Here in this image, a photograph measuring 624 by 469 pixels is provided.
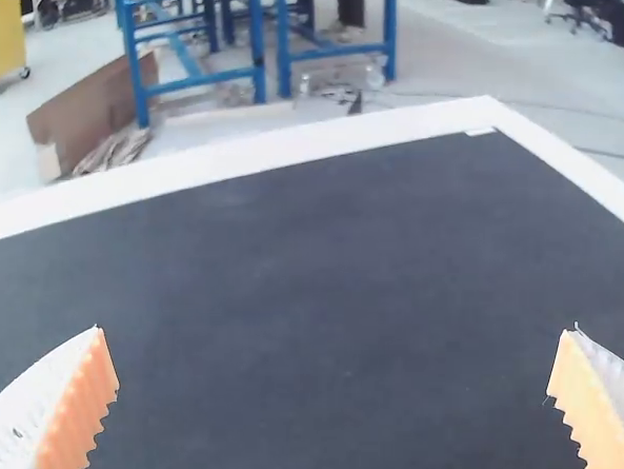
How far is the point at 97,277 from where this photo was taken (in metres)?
0.711

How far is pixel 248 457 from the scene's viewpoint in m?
0.480

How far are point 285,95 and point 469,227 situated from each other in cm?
271.1

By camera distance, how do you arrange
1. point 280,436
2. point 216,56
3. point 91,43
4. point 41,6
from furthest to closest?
1. point 41,6
2. point 91,43
3. point 216,56
4. point 280,436

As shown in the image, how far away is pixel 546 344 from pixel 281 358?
0.286 meters

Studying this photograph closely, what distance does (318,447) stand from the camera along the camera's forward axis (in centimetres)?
48.9

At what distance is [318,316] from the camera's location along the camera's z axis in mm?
638

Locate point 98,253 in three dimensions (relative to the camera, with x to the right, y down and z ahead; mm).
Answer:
(-297, 25, 756)

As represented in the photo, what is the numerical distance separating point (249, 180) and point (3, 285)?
0.423 metres

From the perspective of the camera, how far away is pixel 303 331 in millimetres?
618

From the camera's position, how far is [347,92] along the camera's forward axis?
3452mm

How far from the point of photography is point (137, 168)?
3.194ft

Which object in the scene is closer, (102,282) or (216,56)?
(102,282)

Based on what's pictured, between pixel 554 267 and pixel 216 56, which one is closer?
pixel 554 267

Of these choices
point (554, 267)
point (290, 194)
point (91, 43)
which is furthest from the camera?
point (91, 43)

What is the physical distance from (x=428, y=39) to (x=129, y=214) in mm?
4258

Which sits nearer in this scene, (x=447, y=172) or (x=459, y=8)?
(x=447, y=172)

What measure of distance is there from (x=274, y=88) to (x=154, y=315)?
301.9 centimetres

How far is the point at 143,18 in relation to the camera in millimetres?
5159

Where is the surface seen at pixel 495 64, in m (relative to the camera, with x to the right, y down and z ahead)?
(1.357, -1.280, 4.004)

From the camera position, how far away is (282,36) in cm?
310.7

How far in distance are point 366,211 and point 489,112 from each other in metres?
0.479

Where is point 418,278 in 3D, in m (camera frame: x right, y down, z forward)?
(0.127, 0.053, 0.685)
